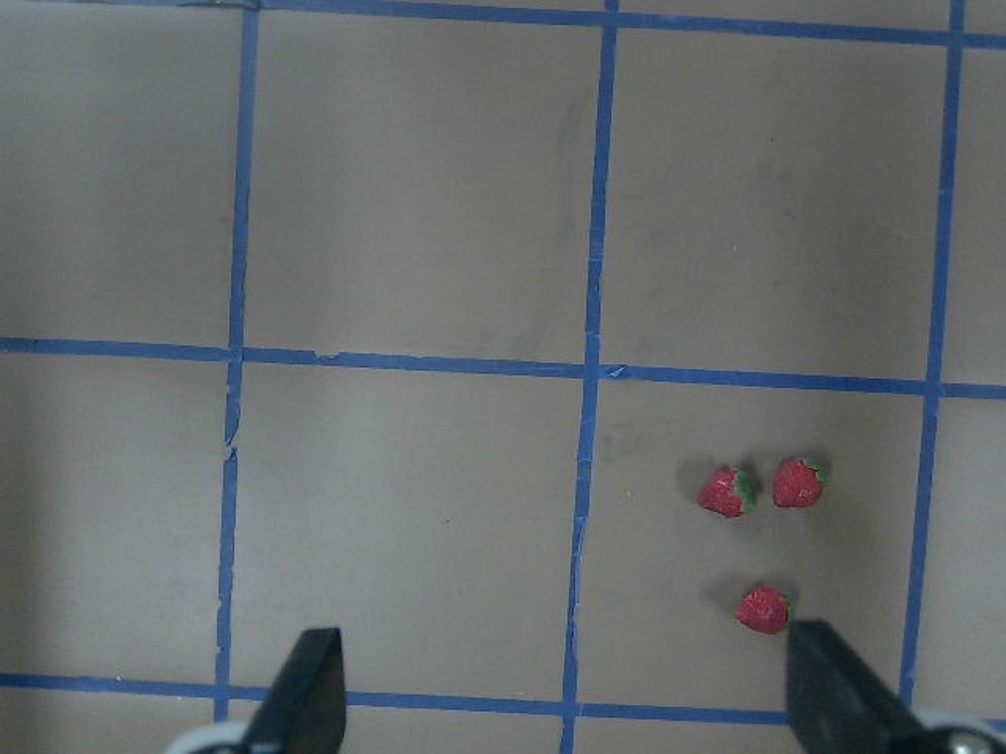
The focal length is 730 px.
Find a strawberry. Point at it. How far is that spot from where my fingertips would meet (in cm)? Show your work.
Where the fingertips would meet: at (560, 641), depth ~ 16.0 cm
Strawberry: at (728, 495), depth ~ 47.2 cm
Ahead = object depth - fingertip depth = 47.2 - 16.0 = 31.2 cm
Right of the fingertips ~ 13.2 cm
Down from the fingertips ~ 1.7 cm
Distance = sqrt(ahead**2 + right**2 + down**2) = sqrt(31.2**2 + 13.2**2 + 1.7**2) = 33.9 cm
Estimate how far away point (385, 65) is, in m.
0.485
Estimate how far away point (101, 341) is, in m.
0.493
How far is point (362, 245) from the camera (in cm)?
49.1
